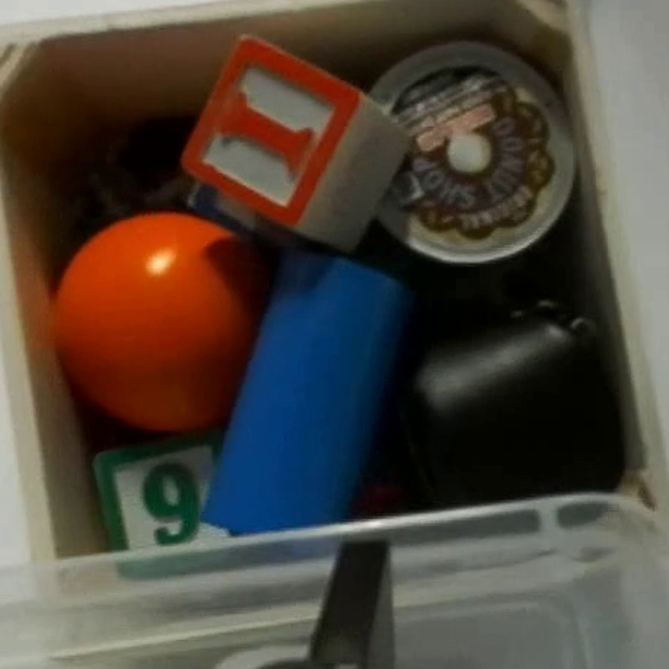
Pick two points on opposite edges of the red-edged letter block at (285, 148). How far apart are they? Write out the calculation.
True size ≈ 3.9 cm
Edge pixels: (204, 107), (383, 199)
Size in the image = √((383 − 204)² + (199 − 107)²) = 201 px
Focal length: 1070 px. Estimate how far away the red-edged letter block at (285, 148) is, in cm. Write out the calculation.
Distance = focal length × true size / size in the image = 1070 × 3.9 / 201 = 20.8 cm
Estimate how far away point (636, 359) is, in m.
0.23
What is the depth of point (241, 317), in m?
0.23
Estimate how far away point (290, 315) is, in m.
0.22
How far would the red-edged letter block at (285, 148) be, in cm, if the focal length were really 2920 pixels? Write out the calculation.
Distance = focal length × true size / size in the image = 2920 × 3.9 / 201 = 56.7 cm
